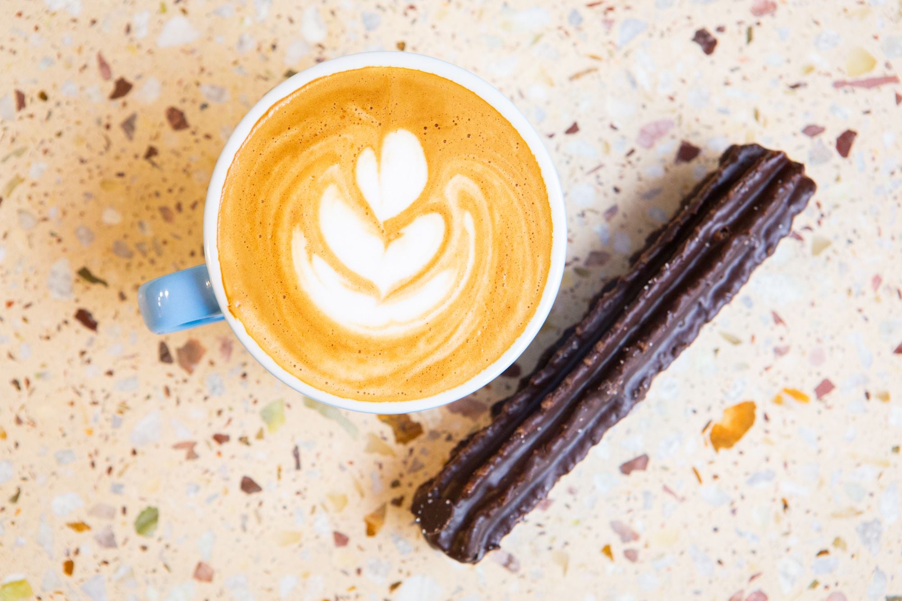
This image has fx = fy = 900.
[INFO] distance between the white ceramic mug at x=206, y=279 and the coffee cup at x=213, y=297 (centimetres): 0.5
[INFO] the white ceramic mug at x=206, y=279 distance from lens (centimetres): 23.8
